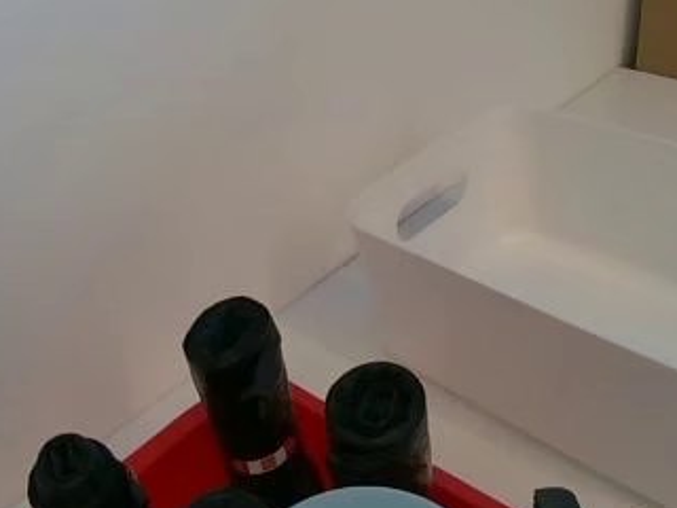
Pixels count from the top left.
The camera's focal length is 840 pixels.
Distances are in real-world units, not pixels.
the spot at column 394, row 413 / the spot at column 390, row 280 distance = 19.6 cm
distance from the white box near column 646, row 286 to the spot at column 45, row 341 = 41.4 cm
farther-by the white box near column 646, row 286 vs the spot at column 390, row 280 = 8.4 cm
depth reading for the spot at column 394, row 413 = 33.2 cm
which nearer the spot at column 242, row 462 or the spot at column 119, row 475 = The spot at column 119, row 475
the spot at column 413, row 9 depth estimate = 62.6 cm
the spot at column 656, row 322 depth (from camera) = 58.0 cm
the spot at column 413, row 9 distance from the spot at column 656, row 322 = 28.7 cm
